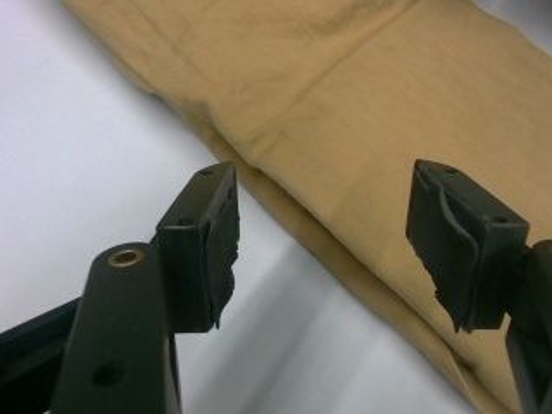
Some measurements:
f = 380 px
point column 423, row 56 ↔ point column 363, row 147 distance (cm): 7.7
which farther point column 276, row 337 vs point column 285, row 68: point column 285, row 68
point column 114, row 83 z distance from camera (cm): 17.2
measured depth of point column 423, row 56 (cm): 19.4
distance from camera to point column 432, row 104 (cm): 18.0
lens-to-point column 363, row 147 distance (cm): 15.9
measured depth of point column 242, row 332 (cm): 13.0
